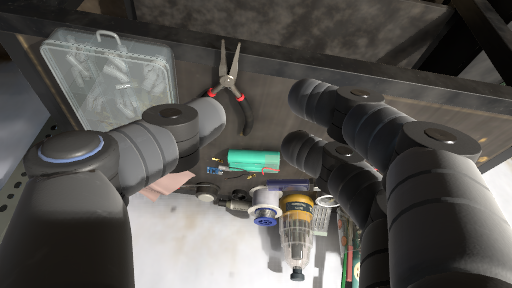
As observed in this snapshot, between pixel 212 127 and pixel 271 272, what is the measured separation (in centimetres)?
38.1

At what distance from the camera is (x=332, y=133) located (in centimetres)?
12.9

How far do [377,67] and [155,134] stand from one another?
0.224m

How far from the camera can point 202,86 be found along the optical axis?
0.900ft

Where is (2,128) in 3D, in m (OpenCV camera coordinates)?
(-0.508, -0.031, 0.557)

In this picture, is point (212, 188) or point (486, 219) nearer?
point (486, 219)

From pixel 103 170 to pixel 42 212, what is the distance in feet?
0.079

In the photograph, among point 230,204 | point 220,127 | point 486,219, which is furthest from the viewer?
point 230,204

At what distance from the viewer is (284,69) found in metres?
0.250

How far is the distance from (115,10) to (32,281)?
64.6cm

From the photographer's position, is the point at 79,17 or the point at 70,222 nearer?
the point at 70,222

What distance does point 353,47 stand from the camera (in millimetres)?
485

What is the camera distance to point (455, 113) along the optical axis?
0.921 feet

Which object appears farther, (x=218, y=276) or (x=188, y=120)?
(x=218, y=276)

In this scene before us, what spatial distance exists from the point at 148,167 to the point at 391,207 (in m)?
0.083

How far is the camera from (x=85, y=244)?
0.060 metres

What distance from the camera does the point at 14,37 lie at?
0.793ft

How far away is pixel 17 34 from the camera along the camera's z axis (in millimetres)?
239

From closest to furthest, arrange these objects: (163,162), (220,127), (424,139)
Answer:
1. (424,139)
2. (163,162)
3. (220,127)

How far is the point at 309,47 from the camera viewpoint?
0.491 m

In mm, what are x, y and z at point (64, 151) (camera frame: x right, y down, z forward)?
(-58, 2, 84)

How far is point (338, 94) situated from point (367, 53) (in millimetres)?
428

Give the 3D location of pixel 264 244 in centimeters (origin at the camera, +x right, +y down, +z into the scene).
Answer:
(1.4, 17.1, 47.1)
